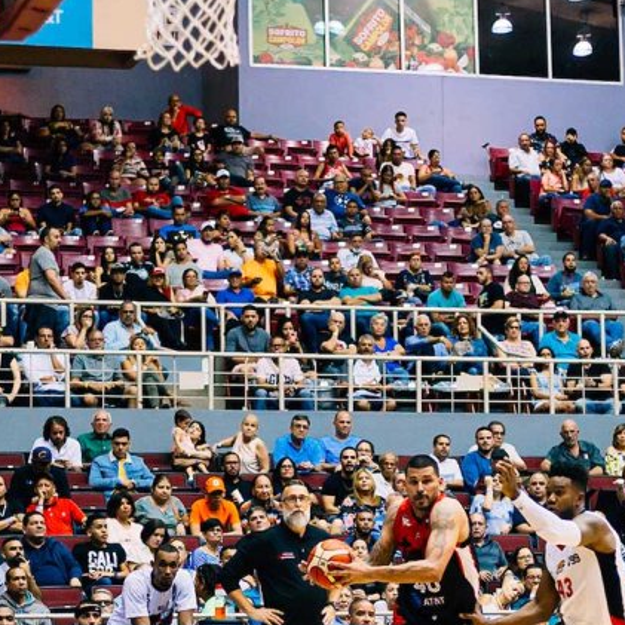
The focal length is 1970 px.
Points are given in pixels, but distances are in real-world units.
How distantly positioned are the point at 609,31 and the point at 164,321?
15565 mm

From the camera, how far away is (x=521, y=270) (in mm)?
26398

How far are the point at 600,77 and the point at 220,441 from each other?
16.2m

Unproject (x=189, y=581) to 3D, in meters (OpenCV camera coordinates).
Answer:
(-0.95, 2.08, 15.16)

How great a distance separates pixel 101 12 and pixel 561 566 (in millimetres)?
18172

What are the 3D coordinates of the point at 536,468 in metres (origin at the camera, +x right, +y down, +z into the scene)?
(2.50, 1.73, 21.87)

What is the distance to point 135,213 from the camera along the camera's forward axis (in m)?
27.2

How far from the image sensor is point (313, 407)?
22.8m

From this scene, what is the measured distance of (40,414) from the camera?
21.1 metres

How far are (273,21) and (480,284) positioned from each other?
28.8 ft

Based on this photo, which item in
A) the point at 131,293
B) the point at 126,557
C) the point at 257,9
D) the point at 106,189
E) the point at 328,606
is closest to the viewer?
the point at 328,606

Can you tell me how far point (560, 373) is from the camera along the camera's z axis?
24.3m

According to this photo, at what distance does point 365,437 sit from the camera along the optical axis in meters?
22.1

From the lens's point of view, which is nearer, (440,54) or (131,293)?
(131,293)

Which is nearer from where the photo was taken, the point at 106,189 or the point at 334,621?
the point at 334,621

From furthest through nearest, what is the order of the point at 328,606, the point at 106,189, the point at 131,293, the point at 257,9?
the point at 257,9, the point at 106,189, the point at 131,293, the point at 328,606

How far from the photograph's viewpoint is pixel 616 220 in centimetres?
2941

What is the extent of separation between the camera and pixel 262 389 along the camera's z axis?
22.5m

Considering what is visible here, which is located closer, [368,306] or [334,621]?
[334,621]

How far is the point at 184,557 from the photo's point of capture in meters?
15.9

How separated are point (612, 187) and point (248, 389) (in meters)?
10.9

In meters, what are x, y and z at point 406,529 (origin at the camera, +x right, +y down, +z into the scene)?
(0.53, 1.23, 11.16)

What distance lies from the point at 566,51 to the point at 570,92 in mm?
750
